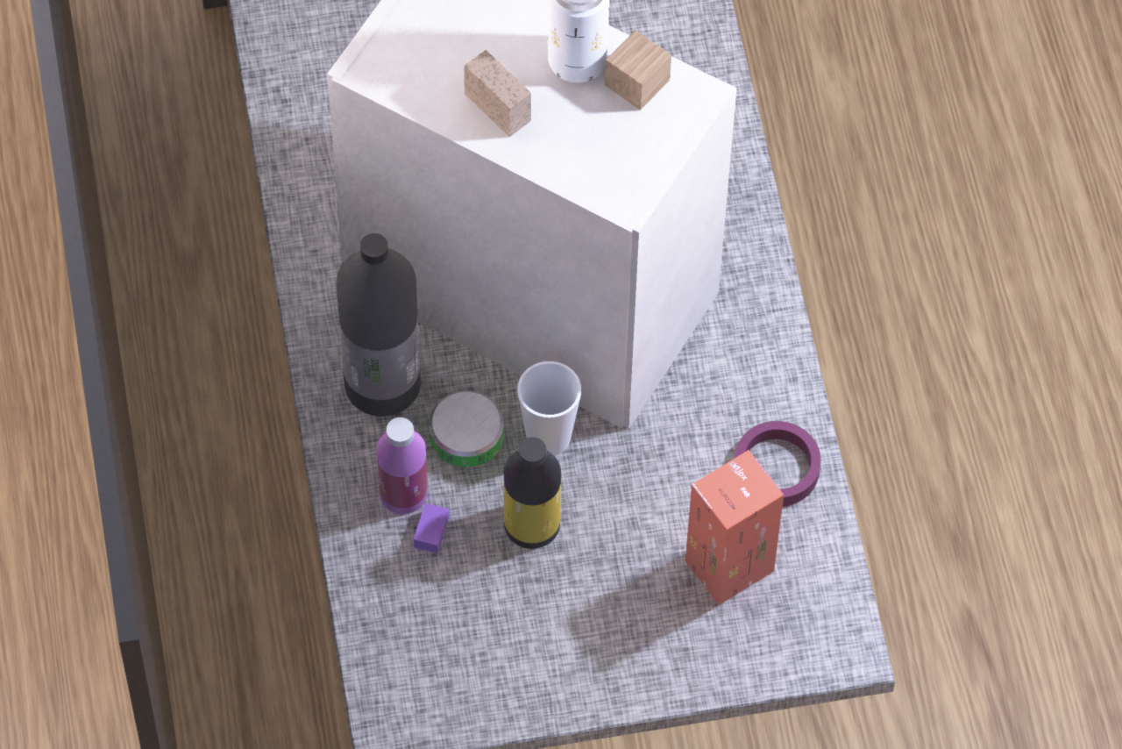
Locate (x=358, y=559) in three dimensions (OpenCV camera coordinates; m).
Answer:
(-0.227, 0.207, 4.499)

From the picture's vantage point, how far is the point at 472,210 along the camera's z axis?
14.271 feet

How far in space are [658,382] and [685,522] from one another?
18.0 centimetres

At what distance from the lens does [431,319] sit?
4.62 metres

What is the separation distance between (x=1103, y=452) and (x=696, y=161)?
1490 millimetres

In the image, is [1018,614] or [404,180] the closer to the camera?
[404,180]

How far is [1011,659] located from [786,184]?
80.6 centimetres

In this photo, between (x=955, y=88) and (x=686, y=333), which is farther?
(x=955, y=88)

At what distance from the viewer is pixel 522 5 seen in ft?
14.21

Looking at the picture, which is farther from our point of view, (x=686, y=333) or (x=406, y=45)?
(x=686, y=333)

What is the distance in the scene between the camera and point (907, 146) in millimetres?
5832

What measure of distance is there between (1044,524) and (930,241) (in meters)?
0.47

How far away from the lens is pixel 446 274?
14.795 feet

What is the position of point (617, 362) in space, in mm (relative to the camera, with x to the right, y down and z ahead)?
(63, -13, 4455)

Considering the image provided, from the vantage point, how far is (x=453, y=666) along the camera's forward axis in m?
4.44

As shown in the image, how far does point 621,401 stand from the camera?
452.7 cm

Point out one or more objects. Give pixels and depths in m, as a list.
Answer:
- bottle (401,467): 4.431 m

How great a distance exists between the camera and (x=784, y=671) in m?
4.44
